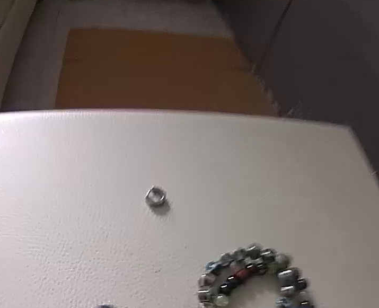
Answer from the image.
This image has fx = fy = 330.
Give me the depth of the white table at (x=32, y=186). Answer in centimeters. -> It's about 19.5 centimeters away.
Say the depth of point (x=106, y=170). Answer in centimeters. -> Around 21.6 centimeters.
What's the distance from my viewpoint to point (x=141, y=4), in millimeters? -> Somewhere near 1393 millimeters.
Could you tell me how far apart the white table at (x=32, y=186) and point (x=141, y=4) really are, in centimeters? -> Just about 140.1 centimeters.
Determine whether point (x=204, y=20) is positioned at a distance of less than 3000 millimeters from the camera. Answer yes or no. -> Yes.
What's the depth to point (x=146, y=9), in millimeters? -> 1368 millimeters, roughly.
